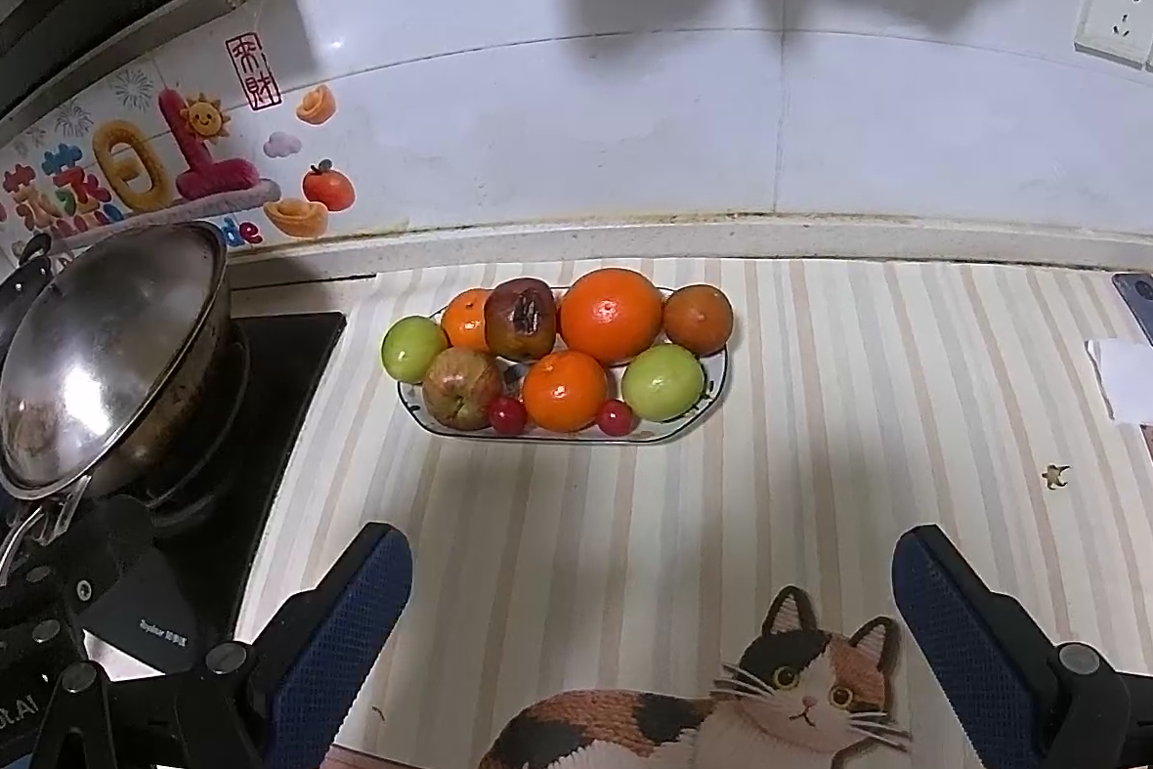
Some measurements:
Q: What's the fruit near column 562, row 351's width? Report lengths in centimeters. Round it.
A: 6 centimeters
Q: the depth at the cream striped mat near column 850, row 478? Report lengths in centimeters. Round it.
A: 43 centimeters
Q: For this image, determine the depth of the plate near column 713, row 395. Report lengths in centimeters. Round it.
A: 45 centimeters
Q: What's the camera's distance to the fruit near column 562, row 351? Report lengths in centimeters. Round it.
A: 47 centimeters
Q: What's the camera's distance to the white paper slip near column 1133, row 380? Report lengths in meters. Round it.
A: 0.45 meters
